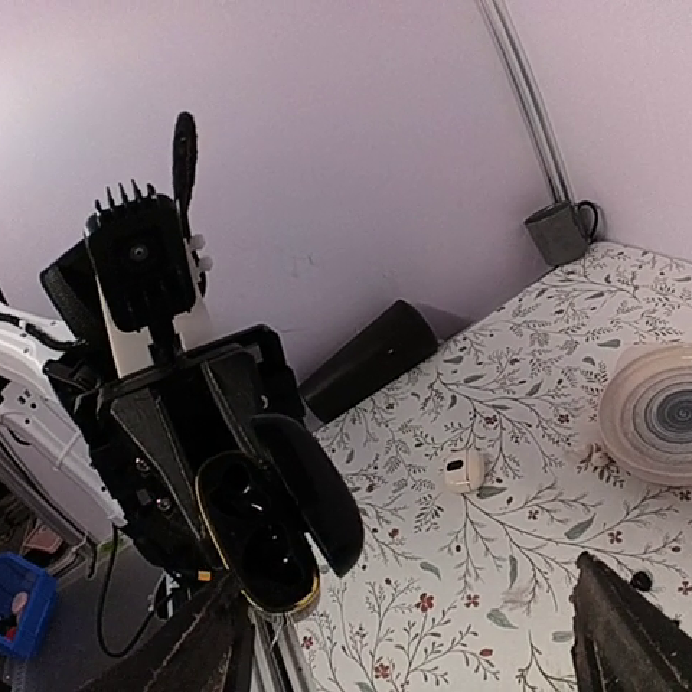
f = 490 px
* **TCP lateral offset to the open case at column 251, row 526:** left 44 millimeters
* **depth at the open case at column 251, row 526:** 126 millimeters
